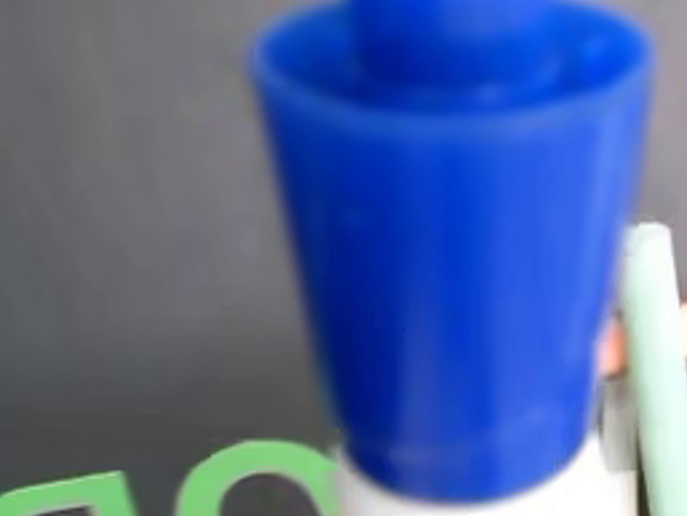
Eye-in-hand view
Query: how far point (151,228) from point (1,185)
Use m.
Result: 0.028 m
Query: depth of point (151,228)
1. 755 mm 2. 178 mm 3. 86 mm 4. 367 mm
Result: 2. 178 mm
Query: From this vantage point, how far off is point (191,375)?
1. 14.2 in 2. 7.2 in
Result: 2. 7.2 in
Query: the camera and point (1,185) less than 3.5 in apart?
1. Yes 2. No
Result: 2. No
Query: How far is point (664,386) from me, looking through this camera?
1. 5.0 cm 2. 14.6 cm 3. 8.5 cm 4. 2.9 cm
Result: 2. 14.6 cm
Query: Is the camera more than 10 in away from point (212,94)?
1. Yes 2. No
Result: 2. No
